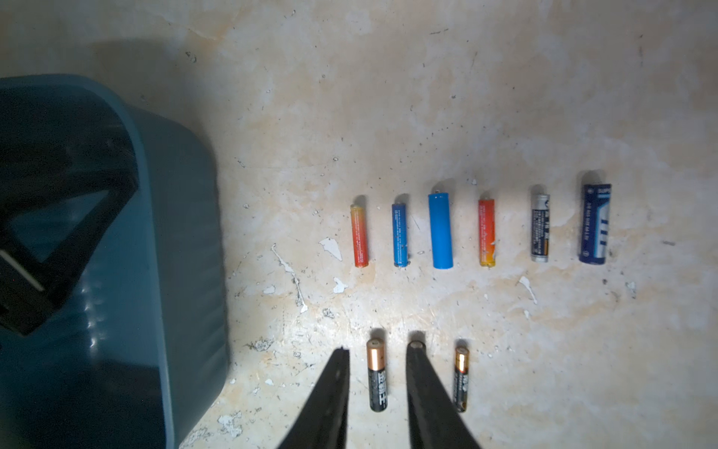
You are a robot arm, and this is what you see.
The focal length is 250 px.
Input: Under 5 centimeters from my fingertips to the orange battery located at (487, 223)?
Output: no
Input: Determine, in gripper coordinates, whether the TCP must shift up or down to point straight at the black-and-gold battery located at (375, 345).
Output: down
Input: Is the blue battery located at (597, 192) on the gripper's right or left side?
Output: right
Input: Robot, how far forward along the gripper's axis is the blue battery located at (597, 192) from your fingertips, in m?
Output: 0.085 meters
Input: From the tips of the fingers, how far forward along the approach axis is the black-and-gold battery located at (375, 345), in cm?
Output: 6.7 centimeters
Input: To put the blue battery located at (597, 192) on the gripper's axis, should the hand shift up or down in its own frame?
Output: up
